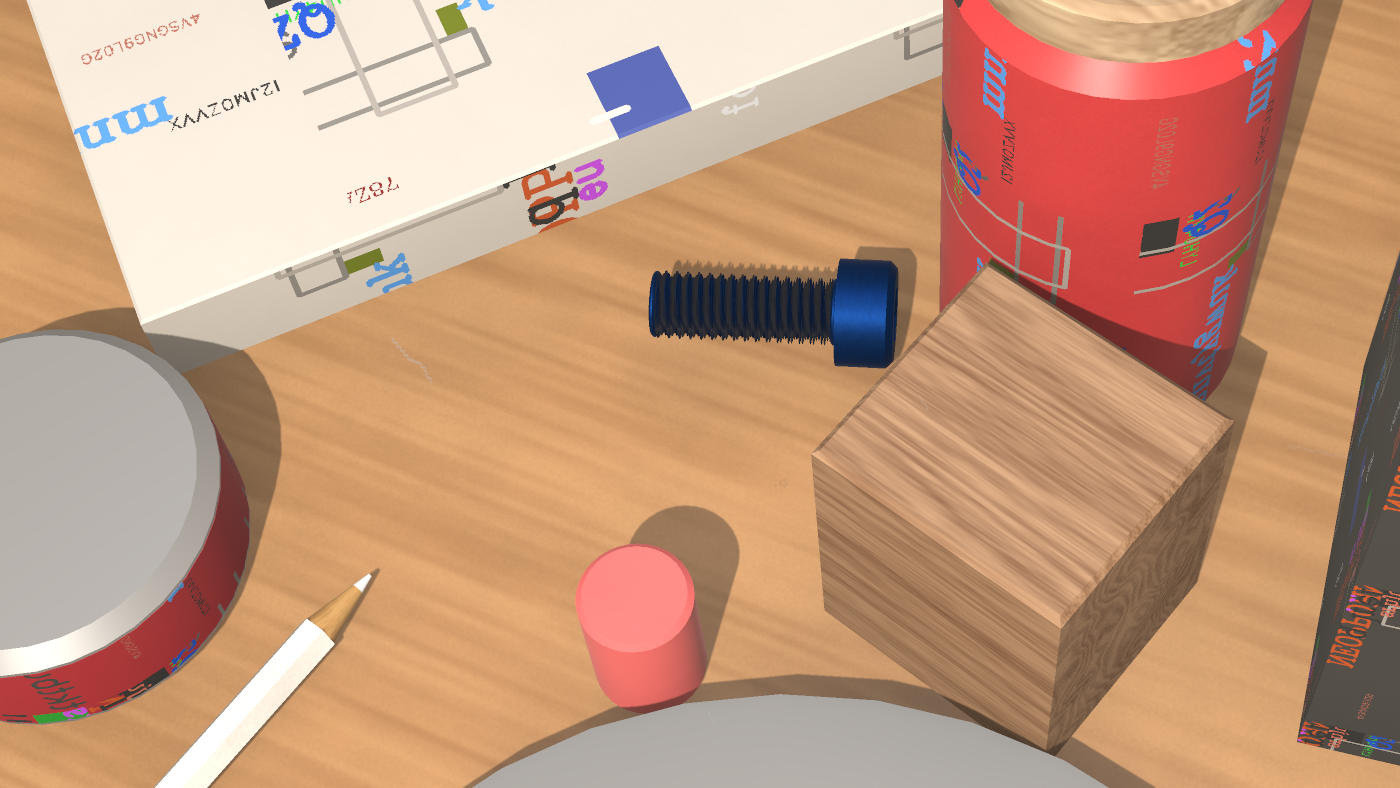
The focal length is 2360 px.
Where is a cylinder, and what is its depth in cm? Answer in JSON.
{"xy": [642, 627], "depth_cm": 48.1}
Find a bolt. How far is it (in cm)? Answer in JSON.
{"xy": [787, 310], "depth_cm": 53.6}
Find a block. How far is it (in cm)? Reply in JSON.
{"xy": [1016, 509], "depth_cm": 44.3}
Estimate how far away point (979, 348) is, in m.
0.461
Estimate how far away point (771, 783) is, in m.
0.486
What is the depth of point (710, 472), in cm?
53.8
